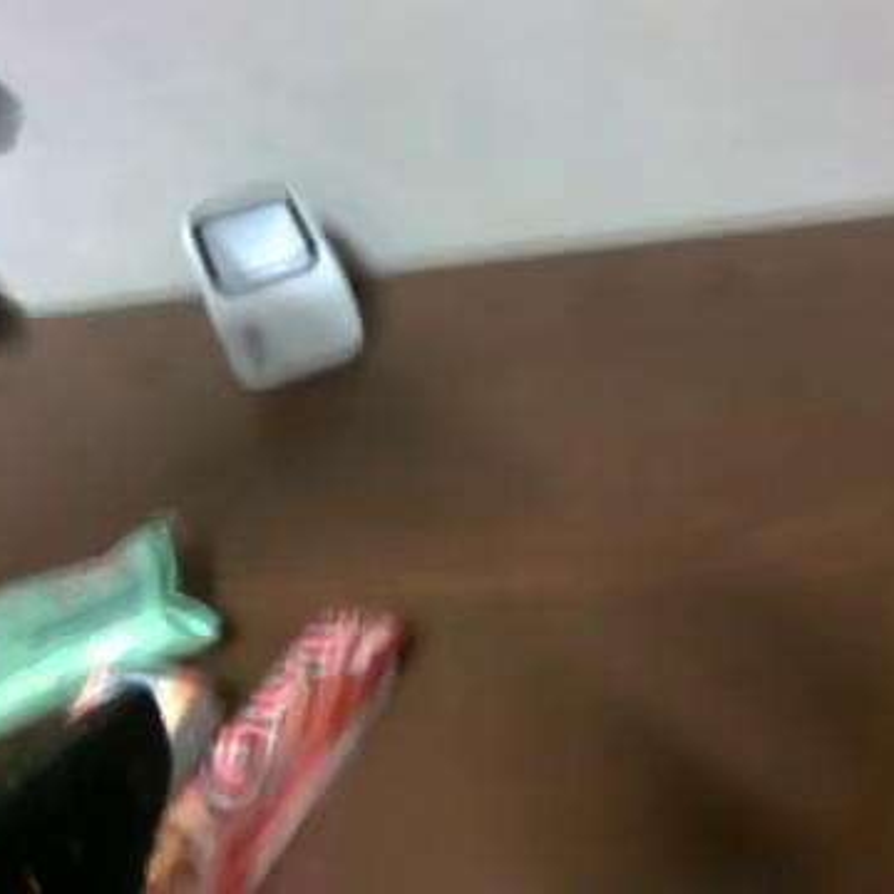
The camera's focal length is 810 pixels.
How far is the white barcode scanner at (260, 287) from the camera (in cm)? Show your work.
True span ≈ 8.5 cm
Endpoints: (206, 307), (337, 260)
Span in the image = √((337 − 206)² + (307 − 260)²) = 139 px
Distance = focal length × true span ÷ span in the image = 810 × 8.5 ÷ 139 = 49.5 cm
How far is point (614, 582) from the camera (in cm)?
37.1
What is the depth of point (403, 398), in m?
0.500
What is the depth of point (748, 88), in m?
0.556
